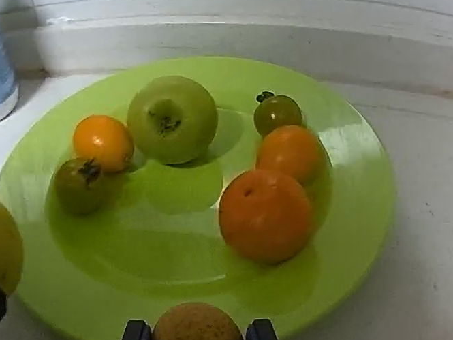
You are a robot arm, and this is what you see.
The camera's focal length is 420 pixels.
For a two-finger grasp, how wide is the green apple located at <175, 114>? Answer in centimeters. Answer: 4.9 centimeters
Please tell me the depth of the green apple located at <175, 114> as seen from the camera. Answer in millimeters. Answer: 215 millimeters
